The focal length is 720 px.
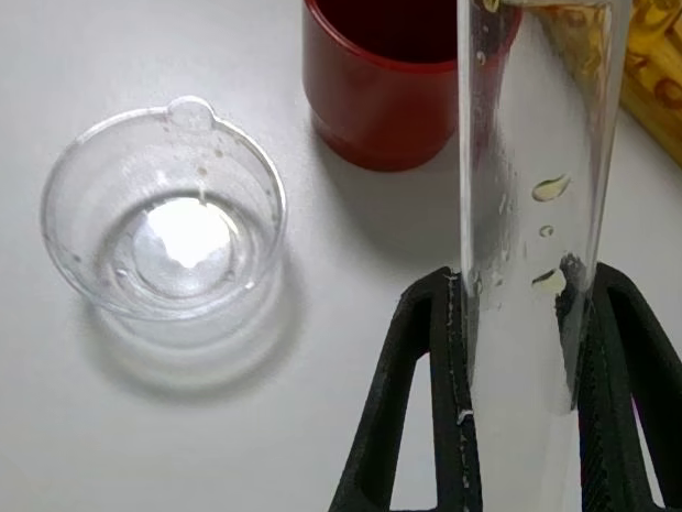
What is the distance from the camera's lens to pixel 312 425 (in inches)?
11.80

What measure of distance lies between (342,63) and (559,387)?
6.35 inches

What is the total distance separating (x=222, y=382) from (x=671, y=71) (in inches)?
10.88

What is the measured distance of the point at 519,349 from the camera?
152mm

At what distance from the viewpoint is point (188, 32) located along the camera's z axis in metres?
0.37

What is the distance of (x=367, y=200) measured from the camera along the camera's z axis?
341 mm

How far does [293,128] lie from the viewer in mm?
353

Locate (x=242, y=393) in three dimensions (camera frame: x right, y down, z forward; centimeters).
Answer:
(-4.0, 5.7, 30.4)

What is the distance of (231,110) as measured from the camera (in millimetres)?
353

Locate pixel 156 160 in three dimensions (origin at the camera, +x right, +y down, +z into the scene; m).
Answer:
(-0.076, -0.040, 0.327)

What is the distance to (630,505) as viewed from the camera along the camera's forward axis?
0.360ft

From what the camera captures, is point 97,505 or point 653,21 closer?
point 97,505

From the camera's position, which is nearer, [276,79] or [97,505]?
[97,505]

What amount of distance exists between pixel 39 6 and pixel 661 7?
29.2cm

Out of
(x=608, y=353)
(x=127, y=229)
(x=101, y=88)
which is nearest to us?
(x=608, y=353)

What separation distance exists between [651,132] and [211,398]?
0.26m

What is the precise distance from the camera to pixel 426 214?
34.1cm

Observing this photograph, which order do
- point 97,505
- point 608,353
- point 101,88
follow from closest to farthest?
point 608,353 → point 97,505 → point 101,88

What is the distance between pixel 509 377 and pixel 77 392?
0.664 feet

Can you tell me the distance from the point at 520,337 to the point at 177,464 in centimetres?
18.5

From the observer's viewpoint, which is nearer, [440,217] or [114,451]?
[114,451]

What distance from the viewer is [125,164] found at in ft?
1.06

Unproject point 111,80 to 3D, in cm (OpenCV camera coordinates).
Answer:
(-10.1, -7.8, 35.4)
